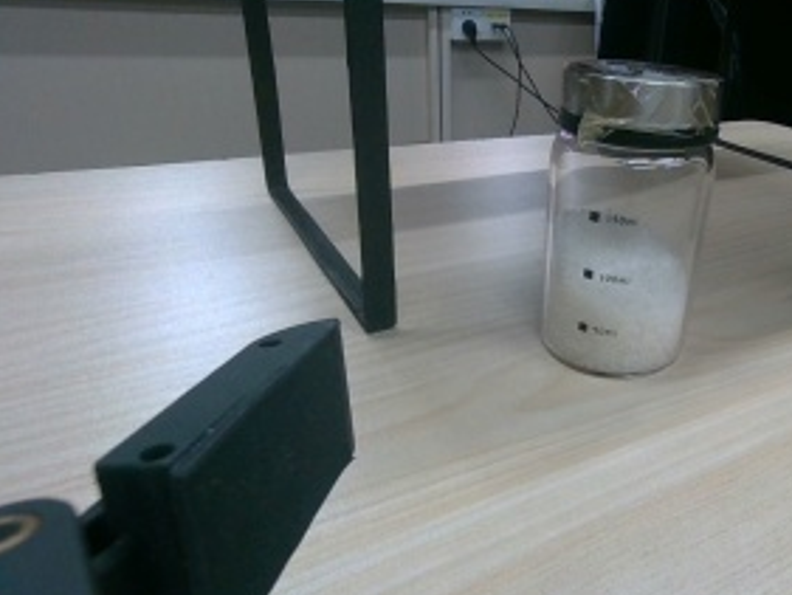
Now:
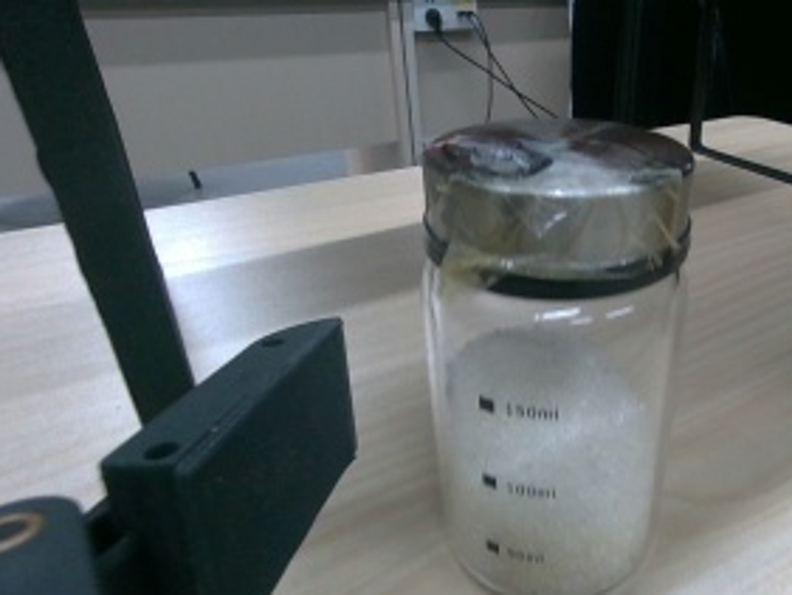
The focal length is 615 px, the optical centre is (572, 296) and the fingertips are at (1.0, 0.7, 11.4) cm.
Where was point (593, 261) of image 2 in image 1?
[667, 123]
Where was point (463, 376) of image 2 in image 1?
[579, 201]
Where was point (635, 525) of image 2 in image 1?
[673, 324]
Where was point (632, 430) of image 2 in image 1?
[678, 246]
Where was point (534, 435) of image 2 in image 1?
[619, 240]
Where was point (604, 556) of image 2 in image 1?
[652, 341]
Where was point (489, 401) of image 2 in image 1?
[596, 213]
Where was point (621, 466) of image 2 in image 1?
[669, 274]
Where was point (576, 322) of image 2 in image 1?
[649, 167]
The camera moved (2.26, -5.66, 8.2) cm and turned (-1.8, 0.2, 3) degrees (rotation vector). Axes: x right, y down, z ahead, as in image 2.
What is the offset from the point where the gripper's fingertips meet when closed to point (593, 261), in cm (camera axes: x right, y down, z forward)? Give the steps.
Same point in image 1: (667, 123)
Lens distortion: small
Without the rotation = (667, 123) rotated by (1.8, -0.2, -3) degrees = (656, 97)
Shift in y = 97 - 261 = -164 px
Pixels from centre = 97 - 296 = -199 px
Depth = (focal length × move down - pixels from centre × move ahead) / shift = (615 × (-5.66) - (-199) × 8.2) / (-164) = (-3480.9 - (-1631.8)) / (-164) = -1849.1 / (-164) = 11.3 cm
Right of the camera = (x - centre x) × depth / focal length = (593 - 572) × 11.3 / 615 = 0.4 cm
Down from the camera = (y - centre y) × depth / focal length = (261 - 296) × 11.3 / 615 = -0.6 cm
From the fingertips = (right, down, depth) - fingertips = (0.4, -0.6, 11.3) - (1.0, 0.7, 11.4) = (-0.6, -1.3, -0.1) cm
Between the fingers? maybe
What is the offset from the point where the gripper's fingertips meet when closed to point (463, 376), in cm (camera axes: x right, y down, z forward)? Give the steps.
Same point in image 1: (579, 201)
Lens distortion: small
Without the rotation = (579, 201) rotated by (1.8, -0.2, -3) degrees = (571, 181)
Shift in y = 181 - 376 = -195 px
Pixels from centre = 181 - 296 = -115 px
Depth = (focal length × move down - pixels from centre × move ahead) / shift = (615 × (-5.66) - (-115) × 8.2) / (-195) = (-3480.9 - (-943)) / (-195) = -2537.9 / (-195) = 13.0 cm
Right of the camera = (x - centre x) × depth / focal length = (463 - 572) × 13.0 / 615 = -2.3 cm
Down from the camera = (y - centre y) × depth / focal length = (376 - 296) × 13.0 / 615 = 1.7 cm
From the fingertips = (right, down, depth) - fingertips = (-2.3, 1.7, 13.0) - (1.0, 0.7, 11.4) = (-3.3, 1.0, 1.6) cm
Between the fingers? maybe
